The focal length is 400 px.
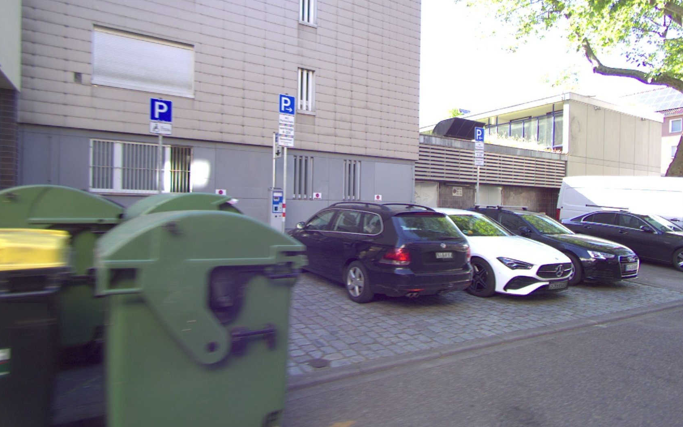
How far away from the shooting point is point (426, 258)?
18.7ft

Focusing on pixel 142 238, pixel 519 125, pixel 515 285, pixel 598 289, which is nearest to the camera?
pixel 142 238

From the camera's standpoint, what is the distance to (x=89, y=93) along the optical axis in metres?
9.89

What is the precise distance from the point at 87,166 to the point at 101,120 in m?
1.17

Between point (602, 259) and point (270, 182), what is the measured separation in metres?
8.41

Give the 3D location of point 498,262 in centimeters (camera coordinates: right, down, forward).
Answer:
(256, 77, 654)

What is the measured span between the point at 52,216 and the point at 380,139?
40.1 ft

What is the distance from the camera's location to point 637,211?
13.7m

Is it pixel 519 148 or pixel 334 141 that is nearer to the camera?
pixel 334 141

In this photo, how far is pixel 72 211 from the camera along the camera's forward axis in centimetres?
309

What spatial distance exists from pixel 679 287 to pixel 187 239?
9855 mm

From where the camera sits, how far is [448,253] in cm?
584

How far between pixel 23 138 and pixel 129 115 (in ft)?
7.64

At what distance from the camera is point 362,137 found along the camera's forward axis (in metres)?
14.1

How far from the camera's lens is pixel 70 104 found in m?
9.71

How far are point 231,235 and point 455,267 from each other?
4.36m

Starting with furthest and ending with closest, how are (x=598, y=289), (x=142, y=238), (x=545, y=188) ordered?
(x=545, y=188) > (x=598, y=289) > (x=142, y=238)

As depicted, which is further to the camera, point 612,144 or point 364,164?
point 612,144

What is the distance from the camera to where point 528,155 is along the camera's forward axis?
62.4ft

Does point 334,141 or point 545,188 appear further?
point 545,188

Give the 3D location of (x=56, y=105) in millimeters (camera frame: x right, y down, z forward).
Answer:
(-6869, -2497, 9556)

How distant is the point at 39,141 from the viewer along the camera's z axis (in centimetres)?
953

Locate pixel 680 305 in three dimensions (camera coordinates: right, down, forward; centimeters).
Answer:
(570, 149, 673)
